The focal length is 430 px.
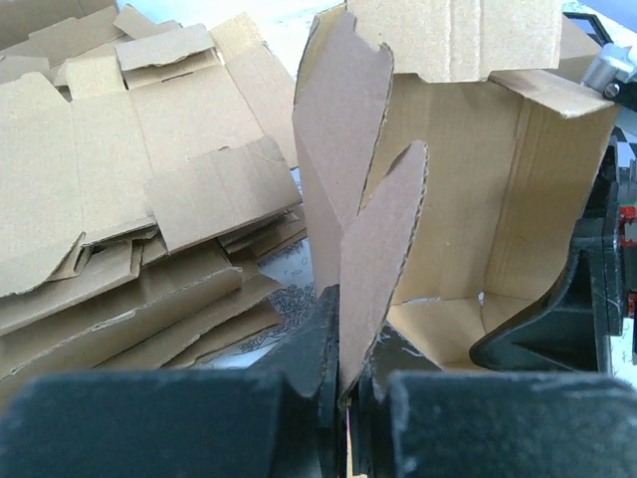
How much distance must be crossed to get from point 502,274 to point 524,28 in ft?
0.581

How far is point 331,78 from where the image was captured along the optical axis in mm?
156

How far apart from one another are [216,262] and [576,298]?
0.224m

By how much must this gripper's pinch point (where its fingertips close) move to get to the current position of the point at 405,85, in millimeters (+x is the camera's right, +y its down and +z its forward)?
(35, -103, 78)

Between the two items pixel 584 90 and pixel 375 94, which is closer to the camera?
pixel 375 94

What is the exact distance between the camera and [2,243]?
0.980ft

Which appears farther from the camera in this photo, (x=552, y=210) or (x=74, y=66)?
(x=74, y=66)

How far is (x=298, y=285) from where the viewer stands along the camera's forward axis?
33.8 centimetres

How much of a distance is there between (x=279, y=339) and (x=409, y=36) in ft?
0.712

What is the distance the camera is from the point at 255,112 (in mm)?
368

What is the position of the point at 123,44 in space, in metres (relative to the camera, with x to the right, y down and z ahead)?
(-0.184, -0.186, 0.426)

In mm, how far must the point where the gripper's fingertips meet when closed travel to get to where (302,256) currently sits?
206

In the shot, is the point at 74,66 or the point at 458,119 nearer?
the point at 458,119

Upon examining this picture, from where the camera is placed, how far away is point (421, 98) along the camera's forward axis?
23.3 cm

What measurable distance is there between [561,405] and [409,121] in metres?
0.228

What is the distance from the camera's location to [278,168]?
0.277m

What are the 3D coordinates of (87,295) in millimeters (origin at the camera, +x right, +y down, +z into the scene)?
(-132, 32, 256)

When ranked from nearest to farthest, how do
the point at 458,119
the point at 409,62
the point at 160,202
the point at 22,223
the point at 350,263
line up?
the point at 350,263 < the point at 409,62 < the point at 458,119 < the point at 160,202 < the point at 22,223

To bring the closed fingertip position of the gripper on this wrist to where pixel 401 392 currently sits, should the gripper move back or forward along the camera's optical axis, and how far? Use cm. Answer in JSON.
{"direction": "back", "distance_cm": 11.7}

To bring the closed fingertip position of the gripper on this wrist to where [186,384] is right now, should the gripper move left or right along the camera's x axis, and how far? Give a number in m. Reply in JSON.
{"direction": "left", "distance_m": 0.022}

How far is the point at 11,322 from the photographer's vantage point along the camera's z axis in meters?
0.252

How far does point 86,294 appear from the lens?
25.6 cm

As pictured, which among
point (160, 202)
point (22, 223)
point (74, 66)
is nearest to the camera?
point (160, 202)

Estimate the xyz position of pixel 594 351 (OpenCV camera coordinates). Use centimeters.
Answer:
(13.6, 5.5, 19.7)

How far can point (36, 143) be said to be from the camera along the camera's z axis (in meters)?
0.362

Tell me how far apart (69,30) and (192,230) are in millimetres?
329

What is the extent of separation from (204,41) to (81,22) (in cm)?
14.2
